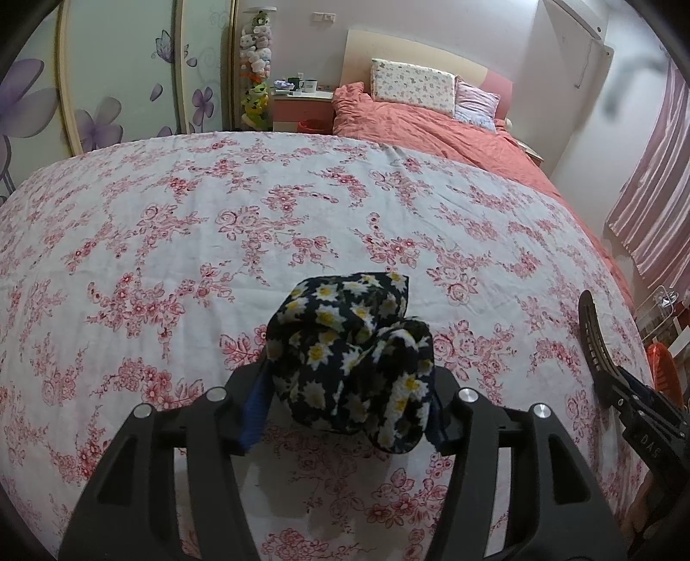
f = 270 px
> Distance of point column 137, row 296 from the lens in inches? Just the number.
5.0
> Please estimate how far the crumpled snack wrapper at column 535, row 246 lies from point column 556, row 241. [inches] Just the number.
no crumpled snack wrapper in view
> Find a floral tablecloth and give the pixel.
column 216, row 242
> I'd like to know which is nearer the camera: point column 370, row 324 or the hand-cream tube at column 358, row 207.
no hand-cream tube in this image
